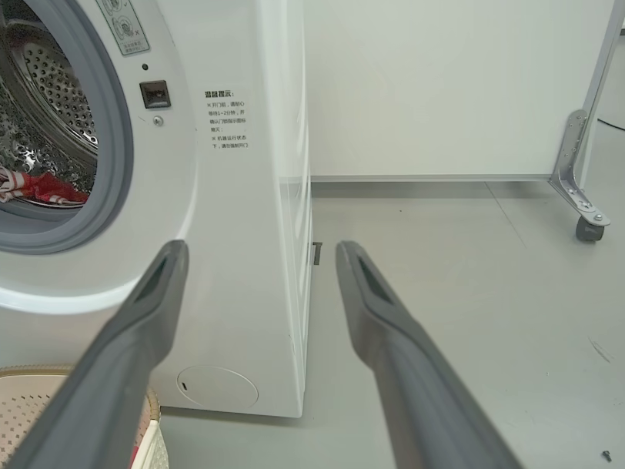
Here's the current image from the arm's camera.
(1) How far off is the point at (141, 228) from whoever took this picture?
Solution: It's roughly 34.0cm from the lens.
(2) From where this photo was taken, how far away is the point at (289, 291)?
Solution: The point at (289, 291) sits about 36.7cm away.
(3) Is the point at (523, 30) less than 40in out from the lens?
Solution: yes
